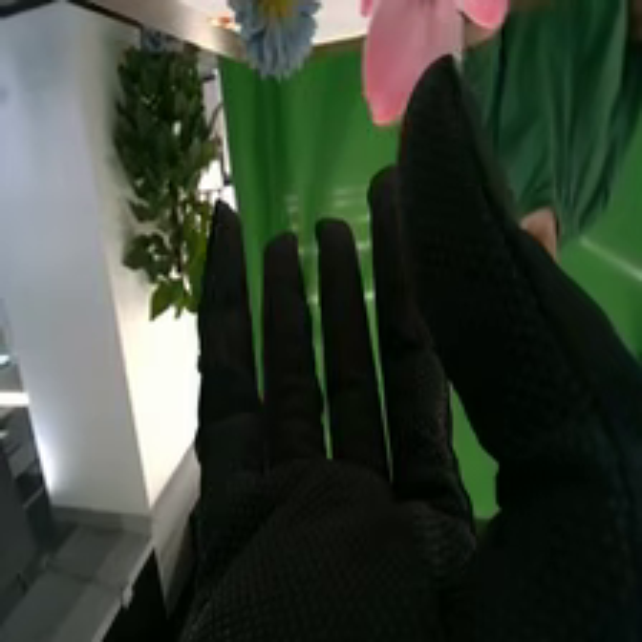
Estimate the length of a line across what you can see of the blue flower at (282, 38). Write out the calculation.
Real span ≈ 2.8 cm
Endpoints: (242, 38), (310, 38)
Apparent span = 310 - 242 = 68 px
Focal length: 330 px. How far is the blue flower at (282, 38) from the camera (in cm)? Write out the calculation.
Distance from the camera = focal length · real span / apparent span = 330 · 2.8 / 68 = 13.6 cm
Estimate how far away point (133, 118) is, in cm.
239.0
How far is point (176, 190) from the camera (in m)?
2.565
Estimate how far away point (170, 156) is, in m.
2.493
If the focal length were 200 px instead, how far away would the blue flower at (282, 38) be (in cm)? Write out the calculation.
Distance from the camera = focal length · real span / apparent span = 200 · 2.8 / 68 = 8.2 cm
